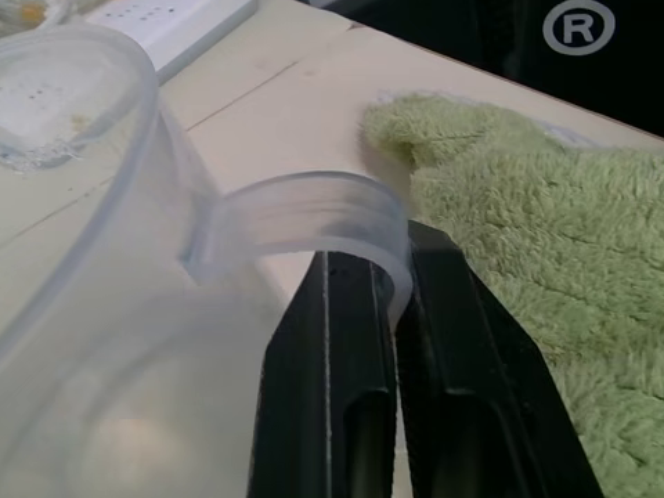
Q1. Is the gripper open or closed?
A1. The gripper looks closed or nearly closed, with its two fingers close together at the cup's handle.

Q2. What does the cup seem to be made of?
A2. It seems to be made of translucent plastic.

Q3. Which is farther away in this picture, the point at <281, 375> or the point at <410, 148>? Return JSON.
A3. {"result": "point at <410, 148>"}

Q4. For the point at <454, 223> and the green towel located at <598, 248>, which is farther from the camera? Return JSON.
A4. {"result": "point at <454, 223>"}

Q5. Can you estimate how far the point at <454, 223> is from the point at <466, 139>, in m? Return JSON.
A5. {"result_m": 0.043}

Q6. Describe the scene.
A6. A black gripper is at the handle of a translucent cup above a pale wooden surface. A fluffy green towel lies to the right, and a white object that looks like a power strip is at the top left. Something black with a registered trademark symbol is at the top right.

